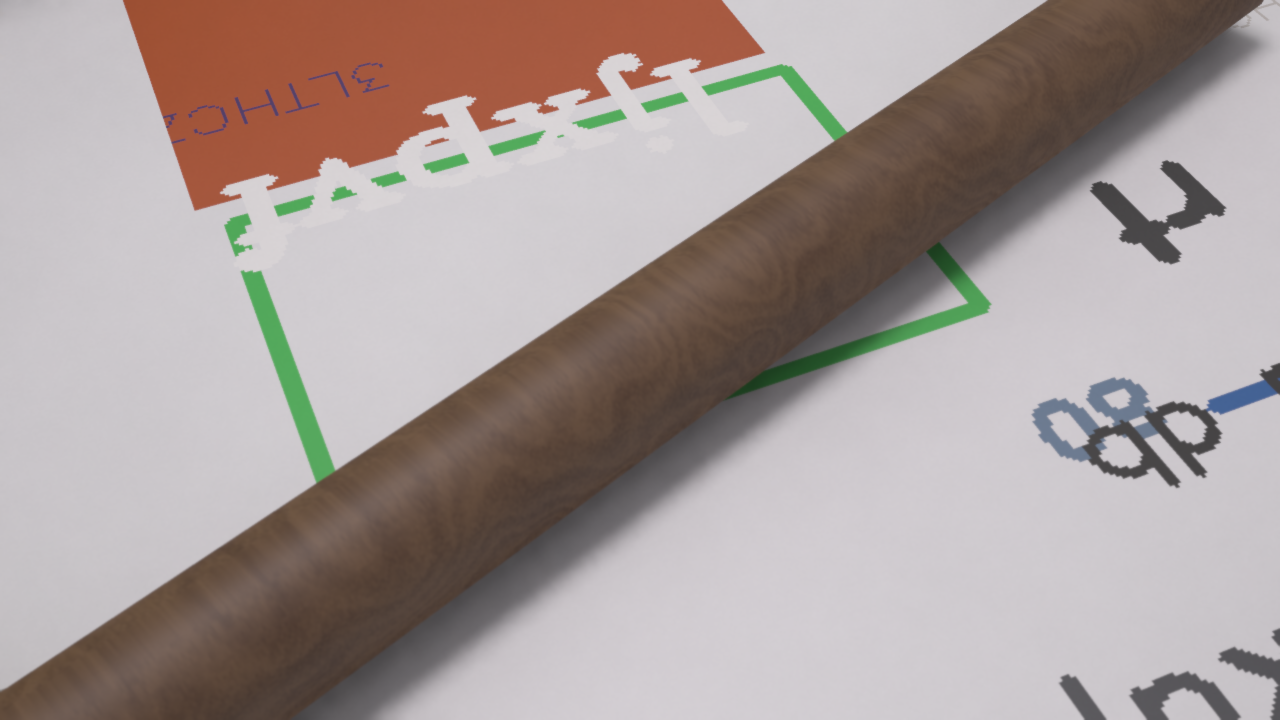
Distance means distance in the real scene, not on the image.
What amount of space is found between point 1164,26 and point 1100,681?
13.4cm

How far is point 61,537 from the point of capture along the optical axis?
0.247 m

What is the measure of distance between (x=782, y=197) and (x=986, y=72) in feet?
0.163

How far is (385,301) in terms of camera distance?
28.1 cm

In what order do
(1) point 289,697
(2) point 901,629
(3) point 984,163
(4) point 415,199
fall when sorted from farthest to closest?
(4) point 415,199 > (3) point 984,163 > (2) point 901,629 > (1) point 289,697

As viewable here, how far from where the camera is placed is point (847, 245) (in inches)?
10.10

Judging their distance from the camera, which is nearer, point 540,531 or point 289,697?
point 289,697

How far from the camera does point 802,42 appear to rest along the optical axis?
13.05 inches

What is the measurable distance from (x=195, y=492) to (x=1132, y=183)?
0.577 feet

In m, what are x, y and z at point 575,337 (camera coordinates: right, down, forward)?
(-0.010, -0.003, 0.237)

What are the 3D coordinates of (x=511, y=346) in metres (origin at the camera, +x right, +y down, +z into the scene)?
(-0.022, -0.002, 0.272)

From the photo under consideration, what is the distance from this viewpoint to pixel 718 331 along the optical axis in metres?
0.243

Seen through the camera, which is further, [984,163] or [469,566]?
[984,163]

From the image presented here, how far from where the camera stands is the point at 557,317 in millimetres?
277

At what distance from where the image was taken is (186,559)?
243 mm

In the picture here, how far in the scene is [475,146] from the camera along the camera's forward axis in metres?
0.311

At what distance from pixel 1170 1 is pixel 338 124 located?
0.161 m

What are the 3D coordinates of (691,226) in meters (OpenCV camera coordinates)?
(0.009, -0.024, 0.292)

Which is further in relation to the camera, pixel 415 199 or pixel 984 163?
pixel 415 199

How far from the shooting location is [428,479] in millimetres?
220

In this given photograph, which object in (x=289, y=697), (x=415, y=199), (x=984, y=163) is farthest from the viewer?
(x=415, y=199)

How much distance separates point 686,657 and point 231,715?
0.063 metres

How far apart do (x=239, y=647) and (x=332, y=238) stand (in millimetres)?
108
